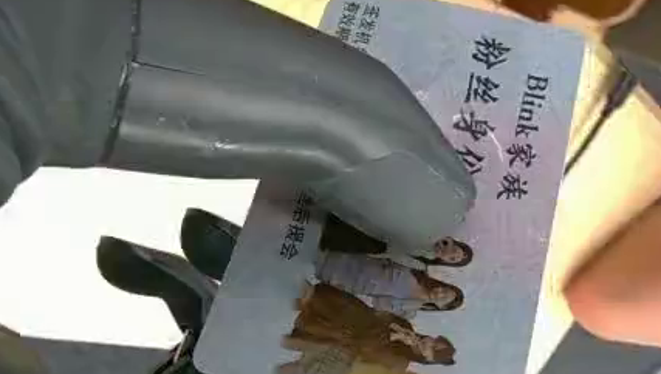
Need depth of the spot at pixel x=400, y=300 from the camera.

Approx. 11.8 centimeters.

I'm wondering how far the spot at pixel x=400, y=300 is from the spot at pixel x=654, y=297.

Approx. 50.1 centimeters.

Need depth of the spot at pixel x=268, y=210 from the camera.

Approx. 12.8 centimeters.

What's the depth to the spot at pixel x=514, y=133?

Approx. 12.6 centimeters.

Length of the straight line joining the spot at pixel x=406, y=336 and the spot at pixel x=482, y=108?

Approx. 4.6 centimeters.

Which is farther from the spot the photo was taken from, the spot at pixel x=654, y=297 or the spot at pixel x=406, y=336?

The spot at pixel x=654, y=297.

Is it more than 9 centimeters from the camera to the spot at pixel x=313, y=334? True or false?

True.

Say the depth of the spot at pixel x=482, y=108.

Approx. 12.9 centimeters.

